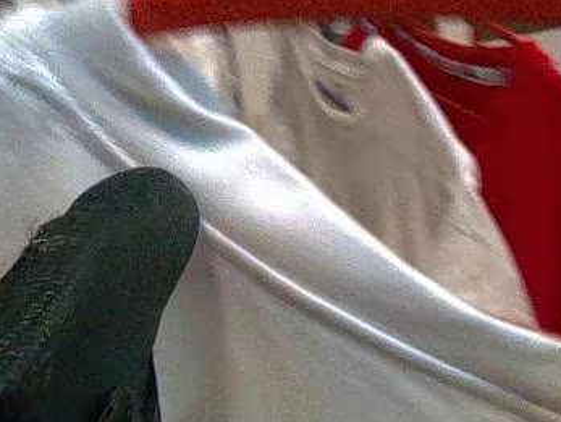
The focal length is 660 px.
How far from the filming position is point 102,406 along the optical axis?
2.92 inches

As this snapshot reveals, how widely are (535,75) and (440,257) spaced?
129 mm

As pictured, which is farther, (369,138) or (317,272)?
(369,138)

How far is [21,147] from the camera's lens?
0.365 ft

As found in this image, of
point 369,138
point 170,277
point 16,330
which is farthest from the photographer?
point 369,138

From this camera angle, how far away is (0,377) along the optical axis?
0.062 metres

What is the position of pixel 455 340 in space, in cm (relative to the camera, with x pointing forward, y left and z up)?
(11.2, -3.0, -2.2)

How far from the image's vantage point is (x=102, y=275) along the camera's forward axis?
0.075m

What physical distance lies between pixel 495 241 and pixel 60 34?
12.11 inches

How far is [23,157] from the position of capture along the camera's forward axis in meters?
0.112

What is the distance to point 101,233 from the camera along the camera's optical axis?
0.258ft

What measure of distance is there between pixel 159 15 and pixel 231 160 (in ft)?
0.090

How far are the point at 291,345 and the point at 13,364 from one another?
0.067m

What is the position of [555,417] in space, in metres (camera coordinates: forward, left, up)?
(0.112, -0.047, -0.036)

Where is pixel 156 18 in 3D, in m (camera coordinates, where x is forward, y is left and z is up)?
(0.101, 0.019, 0.030)

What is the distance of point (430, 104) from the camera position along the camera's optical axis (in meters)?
0.372

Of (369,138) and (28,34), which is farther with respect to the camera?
(369,138)

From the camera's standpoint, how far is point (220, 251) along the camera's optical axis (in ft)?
0.389

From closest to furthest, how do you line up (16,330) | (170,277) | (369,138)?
(16,330)
(170,277)
(369,138)

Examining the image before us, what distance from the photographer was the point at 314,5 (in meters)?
0.092

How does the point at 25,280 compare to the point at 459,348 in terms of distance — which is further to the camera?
the point at 459,348

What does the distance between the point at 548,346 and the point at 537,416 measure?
0.046ft
